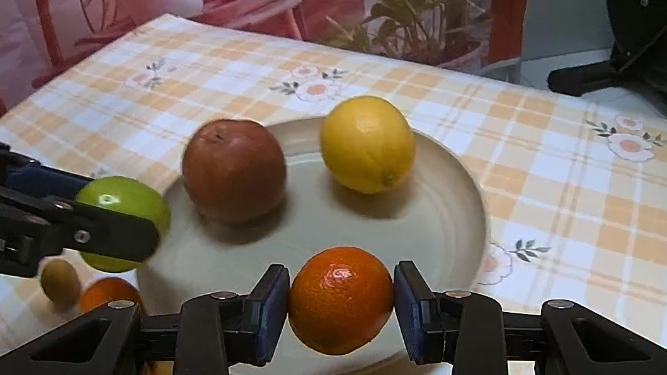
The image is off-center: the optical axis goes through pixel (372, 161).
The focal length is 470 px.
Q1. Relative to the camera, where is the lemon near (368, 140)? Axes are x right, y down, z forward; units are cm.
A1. [1.5, -1.4, 26.7]

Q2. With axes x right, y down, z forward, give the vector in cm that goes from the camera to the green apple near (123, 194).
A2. [-9.8, 1.4, 19.5]

